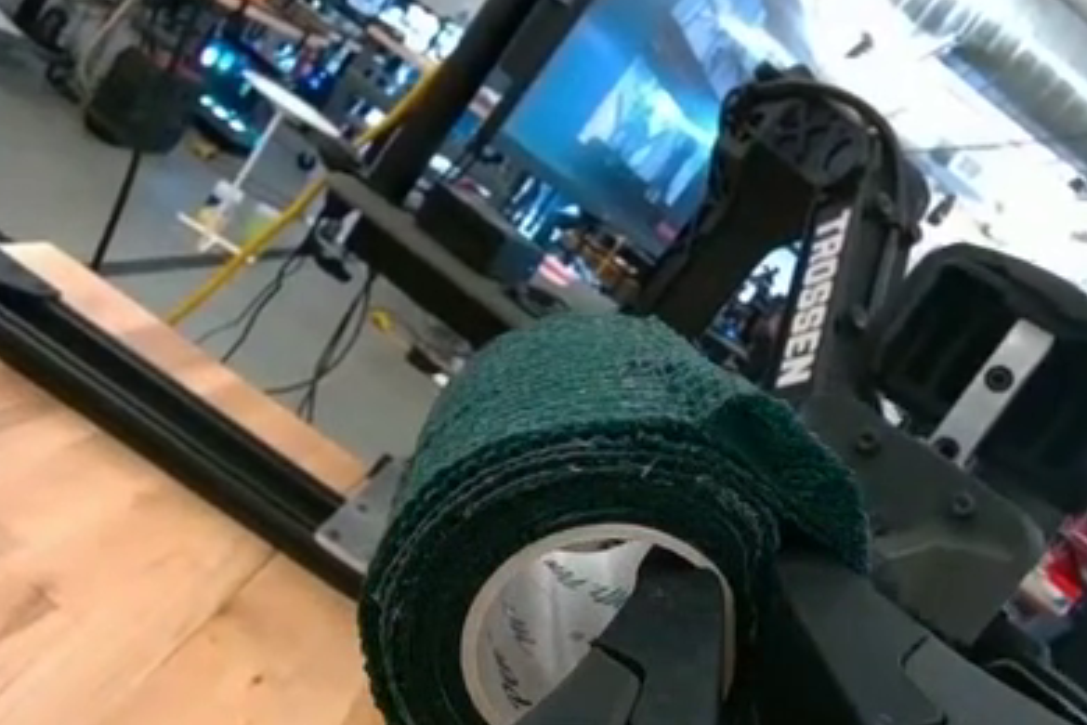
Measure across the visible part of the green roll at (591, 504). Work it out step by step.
Actual span ≈ 5.2 cm
Endpoints: (367, 583), (804, 429)
Span in the image = √((804 − 367)² + (583 − 429)²) = 463 px
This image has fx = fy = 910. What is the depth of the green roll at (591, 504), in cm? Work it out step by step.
Distance = focal length × actual span / span in the image = 910 × 5.2 / 463 = 10.2 cm
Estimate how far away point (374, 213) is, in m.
1.001
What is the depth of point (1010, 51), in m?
3.914
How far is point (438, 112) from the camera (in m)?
1.019
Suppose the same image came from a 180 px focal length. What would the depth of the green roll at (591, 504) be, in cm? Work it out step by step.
Distance = focal length × actual span / span in the image = 180 × 5.2 / 463 = 2.0 cm
